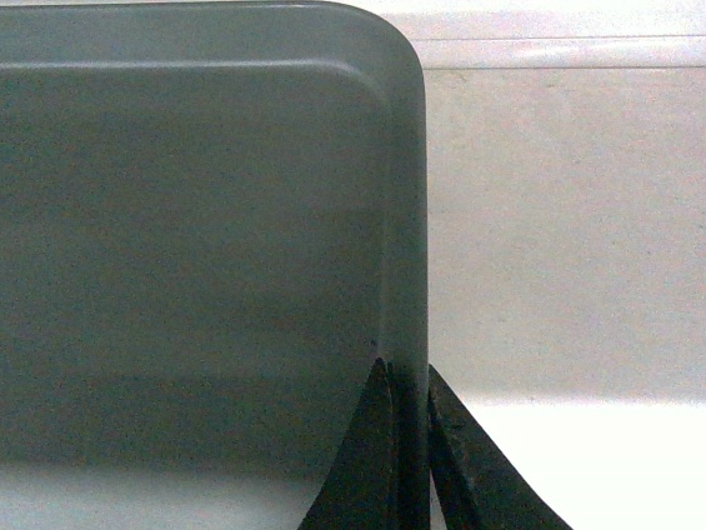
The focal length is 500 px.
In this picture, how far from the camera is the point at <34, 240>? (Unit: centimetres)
Around 12.8 centimetres.
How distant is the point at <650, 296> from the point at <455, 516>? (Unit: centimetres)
Approximately 19.0 centimetres.
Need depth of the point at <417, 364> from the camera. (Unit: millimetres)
Its depth is about 94 millimetres.
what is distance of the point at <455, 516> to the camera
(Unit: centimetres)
Roughly 7.0 centimetres.
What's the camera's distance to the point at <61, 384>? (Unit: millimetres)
About 107 millimetres.
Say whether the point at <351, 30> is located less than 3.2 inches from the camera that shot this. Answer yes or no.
no
